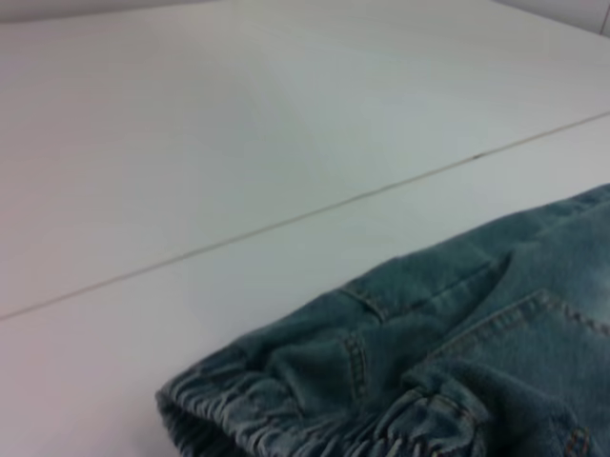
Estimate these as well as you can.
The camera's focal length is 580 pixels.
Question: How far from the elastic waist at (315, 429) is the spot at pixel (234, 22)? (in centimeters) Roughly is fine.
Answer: 71 cm

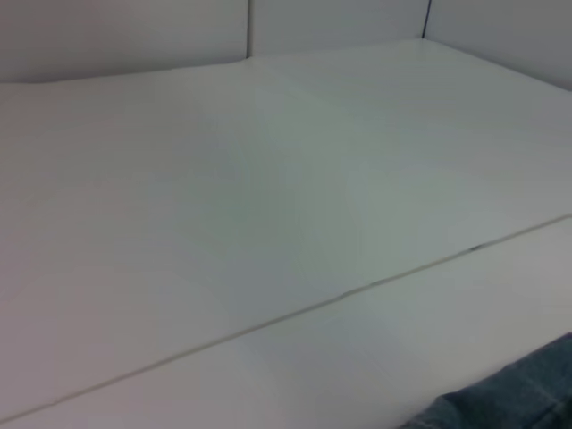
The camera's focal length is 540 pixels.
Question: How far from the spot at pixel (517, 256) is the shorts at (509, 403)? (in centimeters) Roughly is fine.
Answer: 18 cm

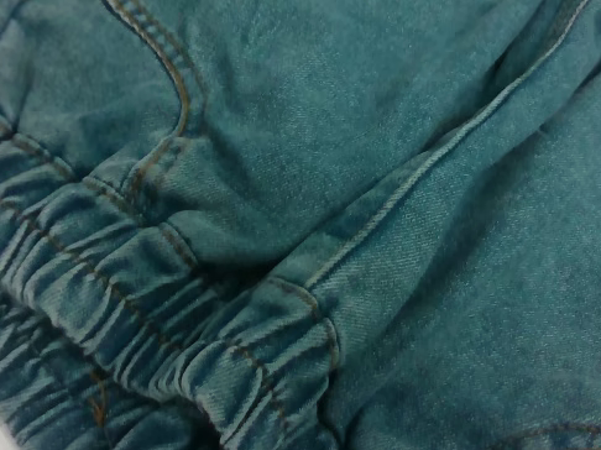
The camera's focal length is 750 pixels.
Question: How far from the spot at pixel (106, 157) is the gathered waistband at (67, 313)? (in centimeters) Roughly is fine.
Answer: 6 cm

